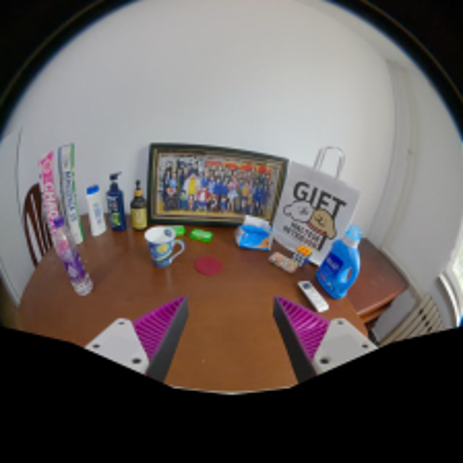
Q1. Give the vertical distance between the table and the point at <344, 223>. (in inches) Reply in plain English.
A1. Its height is 8.4 in.

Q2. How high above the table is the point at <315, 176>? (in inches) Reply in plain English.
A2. Its height is 12.8 in.

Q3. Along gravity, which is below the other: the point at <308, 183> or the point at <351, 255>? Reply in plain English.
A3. It's the point at <351, 255>.

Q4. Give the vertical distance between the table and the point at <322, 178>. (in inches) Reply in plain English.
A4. It's 12.9 in up.

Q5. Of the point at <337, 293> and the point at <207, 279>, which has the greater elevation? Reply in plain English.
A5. It's the point at <337, 293>.

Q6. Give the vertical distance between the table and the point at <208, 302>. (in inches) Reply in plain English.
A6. Its height is 0.0 in.

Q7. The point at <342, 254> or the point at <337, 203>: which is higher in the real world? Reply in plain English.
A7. The point at <337, 203> is higher.

